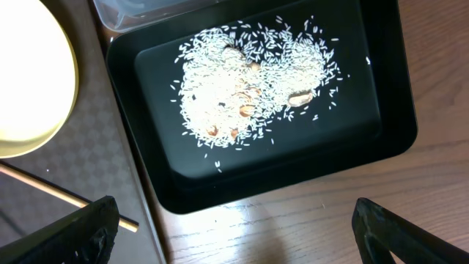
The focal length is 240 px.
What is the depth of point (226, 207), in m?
0.292
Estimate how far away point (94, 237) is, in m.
0.082
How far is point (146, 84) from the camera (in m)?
0.262
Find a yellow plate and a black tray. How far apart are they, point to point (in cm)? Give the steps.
Yellow plate: pixel (38, 61), depth: about 25.5 cm
Black tray: pixel (362, 132), depth: about 27.3 cm
Offset in the image plane: about 36.8 cm
Depth offset = 27.3 - 25.5 = 1.8 cm
Straight-line distance = sqrt(offset in the image plane^2 + depth offset^2) = sqrt(36.8^2 + 1.8^2) = 36.8 cm
